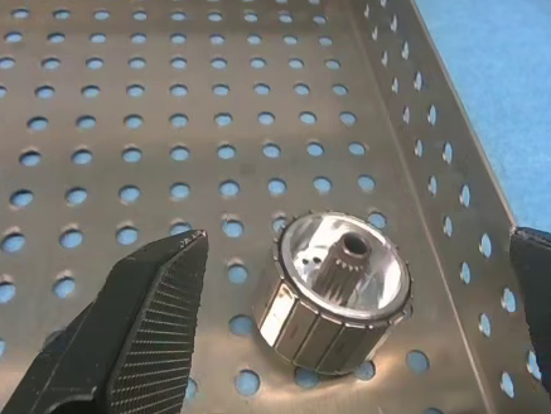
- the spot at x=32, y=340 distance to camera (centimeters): 13.8
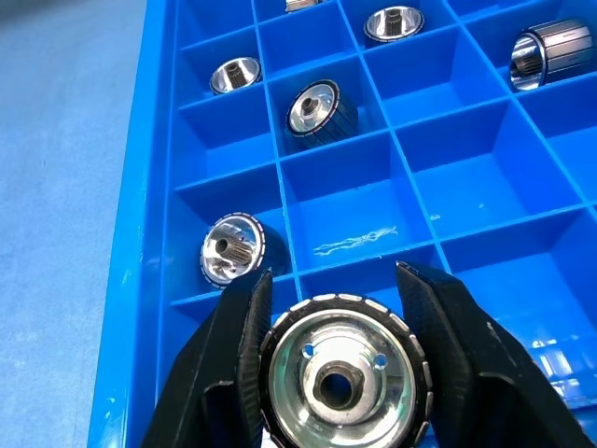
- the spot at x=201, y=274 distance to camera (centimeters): 17.2
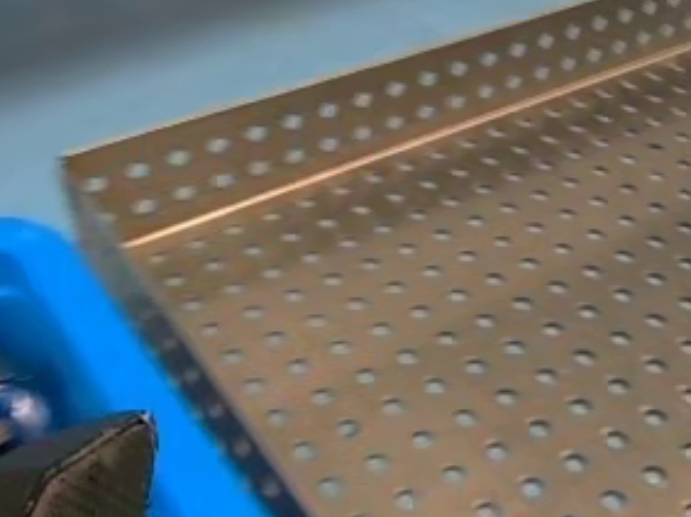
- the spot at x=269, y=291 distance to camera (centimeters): 29.8
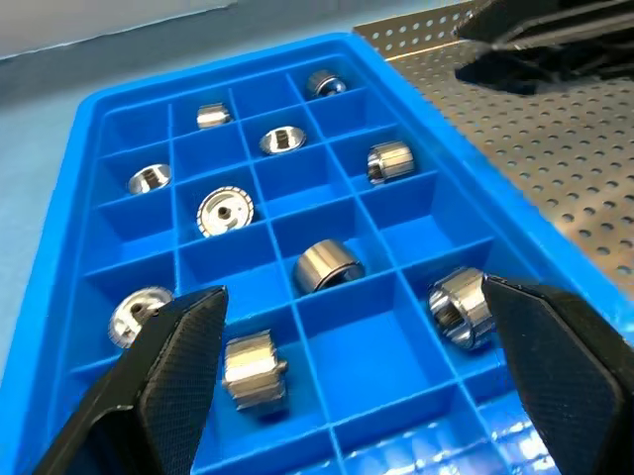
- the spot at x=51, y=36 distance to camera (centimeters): 52.3
